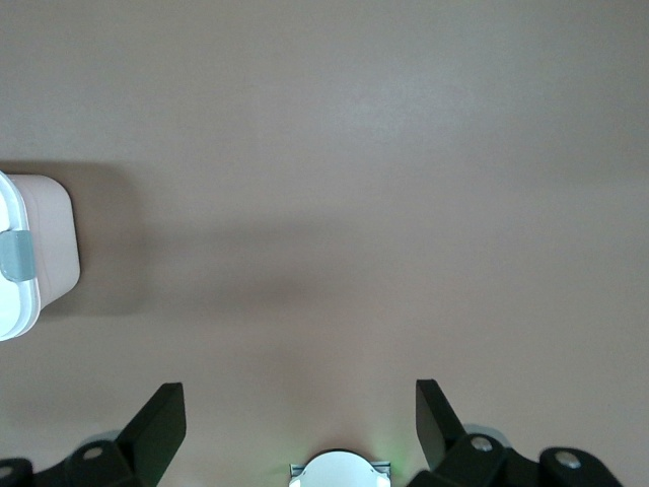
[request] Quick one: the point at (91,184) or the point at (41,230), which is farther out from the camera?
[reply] point at (91,184)
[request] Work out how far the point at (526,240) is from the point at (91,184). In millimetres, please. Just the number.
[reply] 702
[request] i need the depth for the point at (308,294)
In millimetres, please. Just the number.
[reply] 656
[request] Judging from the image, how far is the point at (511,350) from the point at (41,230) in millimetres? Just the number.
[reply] 747
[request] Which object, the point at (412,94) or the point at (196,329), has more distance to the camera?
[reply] point at (196,329)
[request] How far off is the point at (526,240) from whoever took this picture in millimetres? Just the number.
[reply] 623
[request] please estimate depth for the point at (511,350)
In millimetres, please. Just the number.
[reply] 666
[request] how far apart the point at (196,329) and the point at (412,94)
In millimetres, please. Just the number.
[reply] 518
